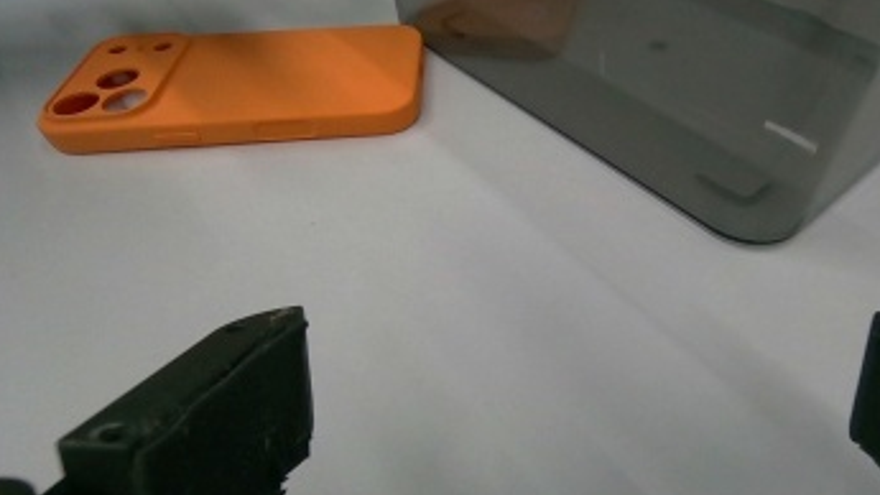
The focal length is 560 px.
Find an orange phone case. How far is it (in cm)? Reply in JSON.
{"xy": [161, 90], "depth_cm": 23.1}
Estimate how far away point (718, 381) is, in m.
0.15
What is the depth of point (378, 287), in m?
0.18
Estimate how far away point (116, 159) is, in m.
0.23
